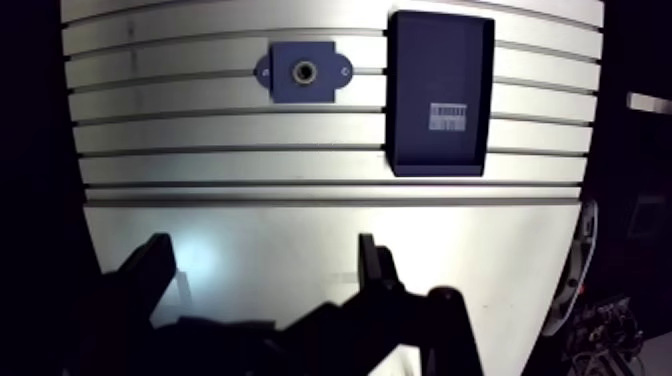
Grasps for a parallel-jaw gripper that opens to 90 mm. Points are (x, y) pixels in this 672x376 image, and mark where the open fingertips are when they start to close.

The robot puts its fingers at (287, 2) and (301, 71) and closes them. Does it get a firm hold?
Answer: No

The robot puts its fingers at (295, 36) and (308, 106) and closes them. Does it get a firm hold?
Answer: Yes

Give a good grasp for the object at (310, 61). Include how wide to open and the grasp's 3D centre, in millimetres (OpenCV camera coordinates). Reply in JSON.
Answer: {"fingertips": [[304, 36], [305, 107]], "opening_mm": 90, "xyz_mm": [-33, -155, 453]}

